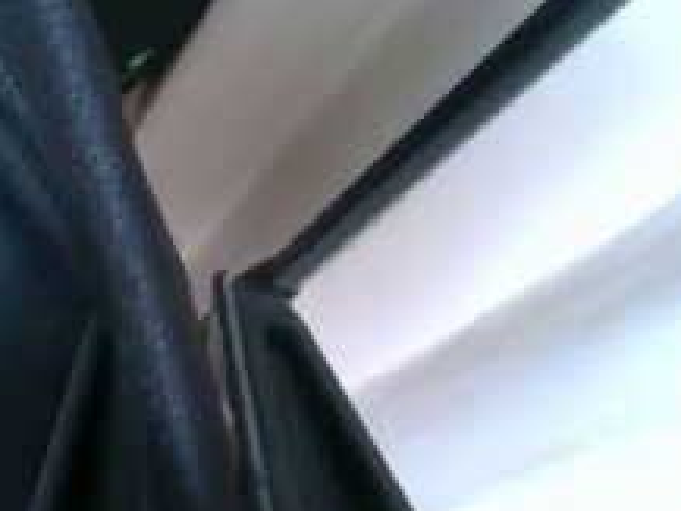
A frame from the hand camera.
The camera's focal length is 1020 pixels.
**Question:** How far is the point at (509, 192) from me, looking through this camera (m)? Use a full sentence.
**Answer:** The range from the camera to the point at (509, 192) is 0.687 m.

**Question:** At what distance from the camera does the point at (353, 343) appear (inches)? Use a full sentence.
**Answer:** The depth of the point at (353, 343) is 33.5 in.

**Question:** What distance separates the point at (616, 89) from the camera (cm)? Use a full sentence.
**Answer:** The camera sees the point at (616, 89) at a depth of 61.0 cm.

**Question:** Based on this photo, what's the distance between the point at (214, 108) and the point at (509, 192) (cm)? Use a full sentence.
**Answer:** The distance from the point at (214, 108) to the point at (509, 192) is 24.6 cm.

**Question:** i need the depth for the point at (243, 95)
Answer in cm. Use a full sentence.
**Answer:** Looking through the camera, the point at (243, 95) is about 78.7 cm away.

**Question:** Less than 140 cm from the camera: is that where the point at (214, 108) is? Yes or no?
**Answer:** yes

